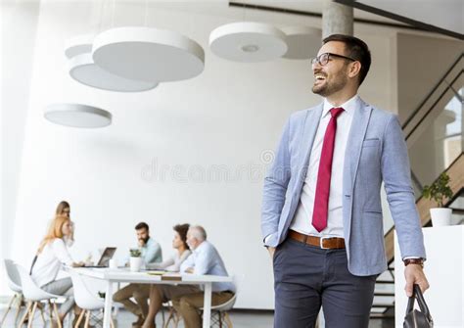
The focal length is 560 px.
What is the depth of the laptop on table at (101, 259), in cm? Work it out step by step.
Opposite edges: (85, 265), (116, 247)
Actual size ~ 44.0 cm
Apparent size = sqrt((116 - 85)**2 + (265 - 247)**2) = 36 px
Distance = focal length * actual size / apparent size = 560 * 44.0 / 36 = 684.4 cm
